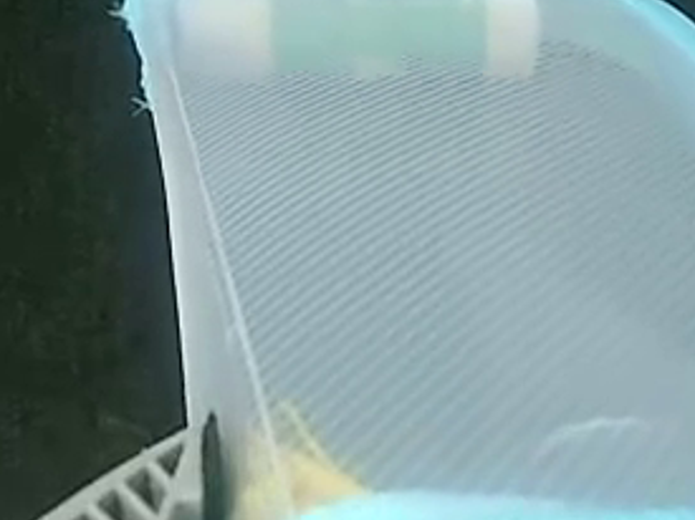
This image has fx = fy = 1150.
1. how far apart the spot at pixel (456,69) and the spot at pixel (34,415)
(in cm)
Approx. 12.7 cm.
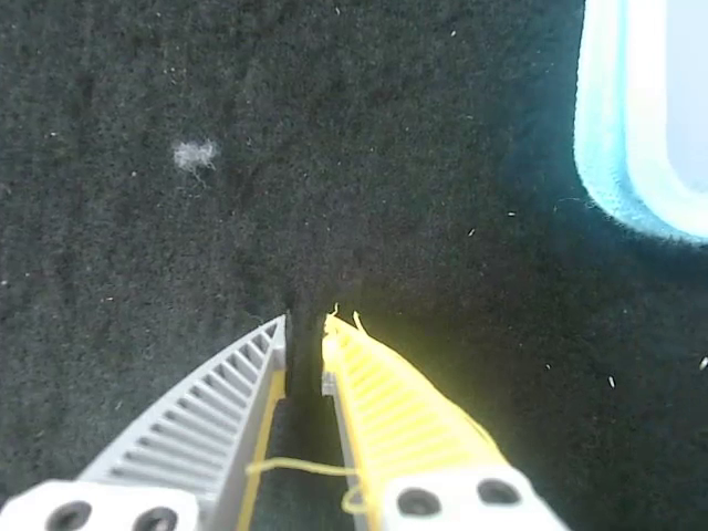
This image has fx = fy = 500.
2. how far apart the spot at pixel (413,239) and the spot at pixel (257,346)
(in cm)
Approx. 6.1 cm.
